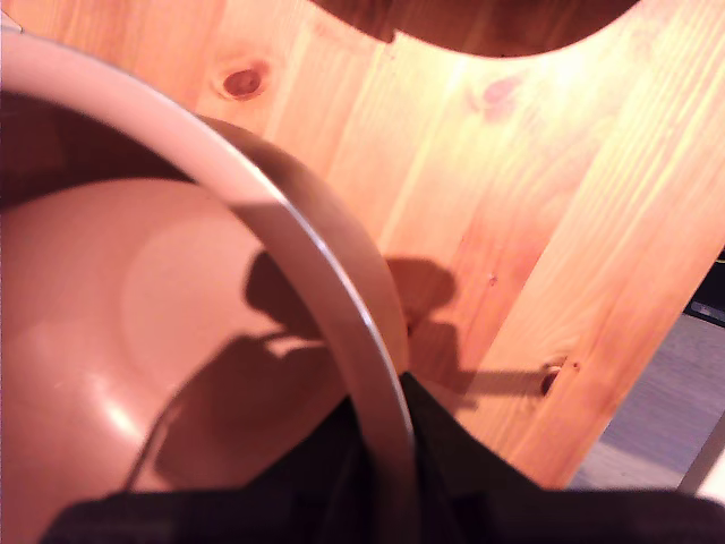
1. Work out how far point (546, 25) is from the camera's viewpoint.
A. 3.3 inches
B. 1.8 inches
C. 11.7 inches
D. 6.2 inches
C
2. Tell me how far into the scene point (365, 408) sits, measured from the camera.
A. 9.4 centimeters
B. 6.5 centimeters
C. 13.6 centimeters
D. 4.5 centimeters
A
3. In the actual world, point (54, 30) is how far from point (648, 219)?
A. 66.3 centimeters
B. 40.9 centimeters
B
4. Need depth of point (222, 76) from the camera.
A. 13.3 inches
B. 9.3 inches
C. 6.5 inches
A
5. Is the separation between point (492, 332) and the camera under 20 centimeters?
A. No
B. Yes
A
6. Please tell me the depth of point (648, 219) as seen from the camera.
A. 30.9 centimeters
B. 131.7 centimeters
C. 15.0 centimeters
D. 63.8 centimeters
A
